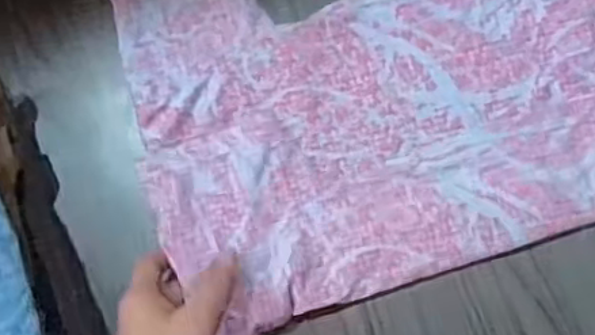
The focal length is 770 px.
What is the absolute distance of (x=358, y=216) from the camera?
0.590m

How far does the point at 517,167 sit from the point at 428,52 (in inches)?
4.65

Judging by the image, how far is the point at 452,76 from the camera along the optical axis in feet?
2.008

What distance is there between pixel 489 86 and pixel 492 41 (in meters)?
0.038

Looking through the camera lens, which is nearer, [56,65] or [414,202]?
[414,202]

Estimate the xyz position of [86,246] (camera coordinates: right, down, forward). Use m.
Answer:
(-0.161, 0.060, 0.622)

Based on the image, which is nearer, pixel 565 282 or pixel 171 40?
pixel 565 282

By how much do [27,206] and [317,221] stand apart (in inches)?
8.91

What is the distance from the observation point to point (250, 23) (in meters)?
0.631

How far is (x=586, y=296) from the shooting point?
57.3cm

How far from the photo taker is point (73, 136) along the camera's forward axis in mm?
638

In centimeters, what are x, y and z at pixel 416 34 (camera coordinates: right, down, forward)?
(9.8, -10.9, 61.9)

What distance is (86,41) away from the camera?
659 mm

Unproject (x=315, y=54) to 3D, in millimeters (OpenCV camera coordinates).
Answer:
(15, -91, 623)

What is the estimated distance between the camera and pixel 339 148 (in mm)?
610

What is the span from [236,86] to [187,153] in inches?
2.64

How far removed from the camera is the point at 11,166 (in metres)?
0.590

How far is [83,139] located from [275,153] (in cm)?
15.6

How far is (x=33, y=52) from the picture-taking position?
2.194ft

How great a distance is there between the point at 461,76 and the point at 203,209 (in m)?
0.228
